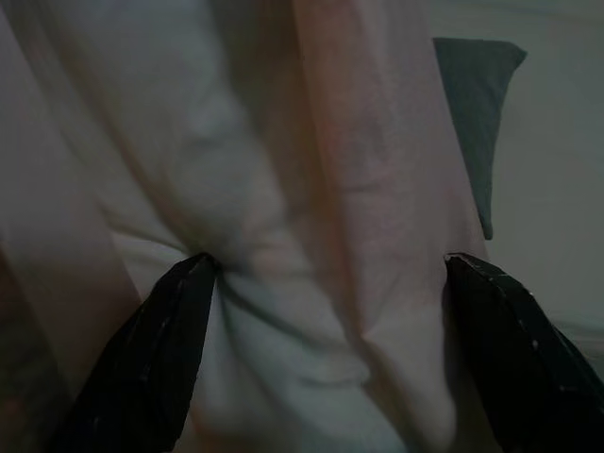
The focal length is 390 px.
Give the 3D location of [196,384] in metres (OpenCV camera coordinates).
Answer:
(-0.027, 0.040, 0.096)

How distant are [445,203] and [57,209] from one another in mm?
93

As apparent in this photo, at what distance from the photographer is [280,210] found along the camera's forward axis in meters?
0.096

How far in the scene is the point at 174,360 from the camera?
7.9 centimetres

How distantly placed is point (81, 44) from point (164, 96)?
2.1 centimetres

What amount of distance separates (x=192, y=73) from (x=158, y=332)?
2.37 inches

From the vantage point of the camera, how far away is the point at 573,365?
0.225ft

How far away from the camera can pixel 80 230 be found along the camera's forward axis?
92 mm

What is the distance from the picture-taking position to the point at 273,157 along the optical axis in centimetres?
9.4

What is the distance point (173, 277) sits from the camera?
92 mm

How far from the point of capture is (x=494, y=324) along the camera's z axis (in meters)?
0.083

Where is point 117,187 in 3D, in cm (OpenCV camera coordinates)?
(-4.8, -1.0, 9.9)

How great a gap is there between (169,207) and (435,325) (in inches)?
2.93

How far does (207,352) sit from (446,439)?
6.2 cm

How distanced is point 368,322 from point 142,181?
6.7 cm

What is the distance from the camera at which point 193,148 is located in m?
0.098

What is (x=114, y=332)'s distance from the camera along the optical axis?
0.087 meters

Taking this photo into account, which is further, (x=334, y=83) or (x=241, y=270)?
(x=241, y=270)

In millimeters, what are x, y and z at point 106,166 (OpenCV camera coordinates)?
(-50, -15, 96)
